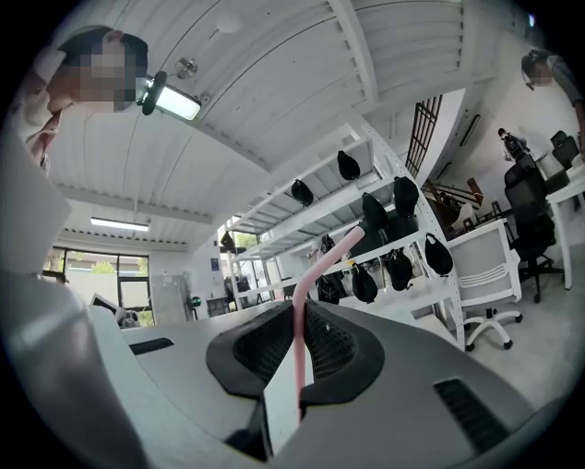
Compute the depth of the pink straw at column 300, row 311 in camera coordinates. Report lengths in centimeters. I'd estimate 9.9cm.
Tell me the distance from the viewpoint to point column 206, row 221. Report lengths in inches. I'd say 117.1in.
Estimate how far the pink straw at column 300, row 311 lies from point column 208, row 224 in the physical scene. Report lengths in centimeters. approx 362.6cm
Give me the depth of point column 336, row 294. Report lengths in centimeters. Approximately 90.9cm.
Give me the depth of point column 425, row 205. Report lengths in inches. I'd say 26.3in.
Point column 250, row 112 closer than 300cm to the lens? yes
